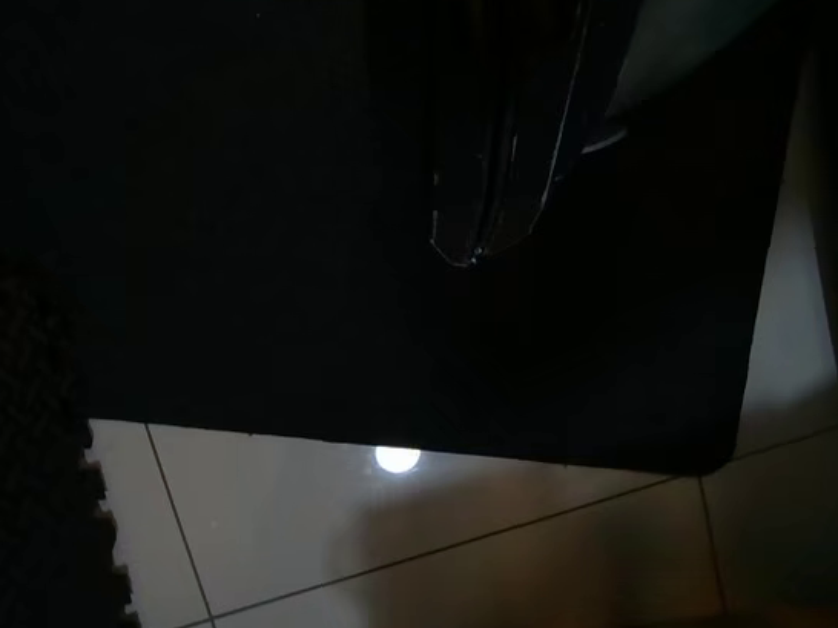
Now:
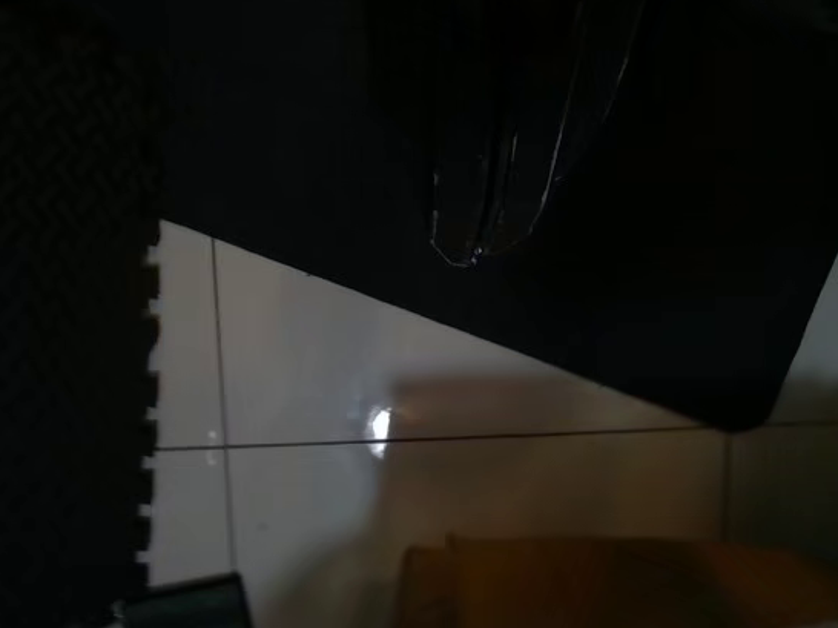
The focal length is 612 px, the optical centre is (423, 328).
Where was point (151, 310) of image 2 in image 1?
[102, 509]
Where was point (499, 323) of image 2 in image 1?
[451, 433]
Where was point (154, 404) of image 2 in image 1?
[130, 600]
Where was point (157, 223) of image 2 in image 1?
[86, 425]
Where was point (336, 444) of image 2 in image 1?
[321, 587]
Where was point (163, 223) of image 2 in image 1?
[93, 422]
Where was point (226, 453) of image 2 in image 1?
[214, 625]
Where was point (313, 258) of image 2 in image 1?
[252, 418]
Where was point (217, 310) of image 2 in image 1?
[169, 492]
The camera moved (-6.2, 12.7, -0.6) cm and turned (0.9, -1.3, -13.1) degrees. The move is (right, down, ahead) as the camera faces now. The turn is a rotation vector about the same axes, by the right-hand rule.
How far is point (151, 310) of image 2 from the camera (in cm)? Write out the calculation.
Same point in image 1: (102, 509)
Lens distortion: small
With the camera's turn undone = (102, 509) rotated by (-0.9, 1.3, 13.1) degrees = (85, 442)
Parallax in y = 442 − 310 = 132 px
Pixels from centre = 442 − 328 = 114 px
Depth = (focal length × move down − pixels from centre × move ahead) / parallax = (612 × 12.7 − 114 × (-0.6)) / 132 = (7772.4 − (-68.4)) / 132 = 7840.8 / 132 = 59.4 cm
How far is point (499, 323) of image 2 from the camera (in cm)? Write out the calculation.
Same point in image 1: (451, 433)
Lens distortion: small
With the camera's turn undone = (451, 433) rotated by (-0.9, 1.3, 13.1) degrees = (439, 448)
Parallax in y = 448 − 323 = 125 px
Pixels from centre = 448 − 328 = 120 px
Depth = (focal length × move down − pixels from centre × move ahead) / parallax = (612 × 12.7 − 120 × (-0.6)) / 125 = (7772.4 − (-72)) / 125 = 7844.4 / 125 = 62.8 cm
